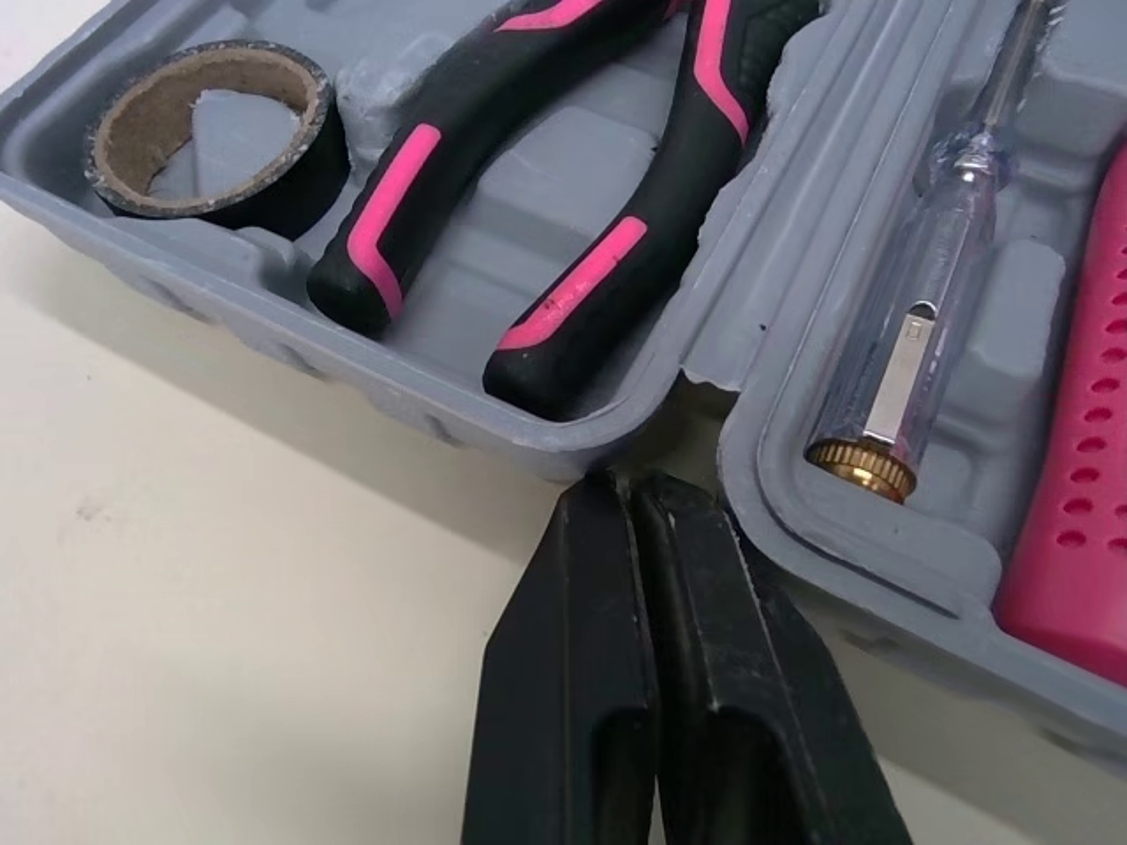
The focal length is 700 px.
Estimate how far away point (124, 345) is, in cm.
11.7
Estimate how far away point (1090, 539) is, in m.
0.079
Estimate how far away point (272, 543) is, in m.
0.102
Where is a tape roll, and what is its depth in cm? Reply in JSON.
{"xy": [229, 198], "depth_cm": 10.8}
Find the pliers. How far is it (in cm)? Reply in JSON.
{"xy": [606, 266], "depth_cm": 9.5}
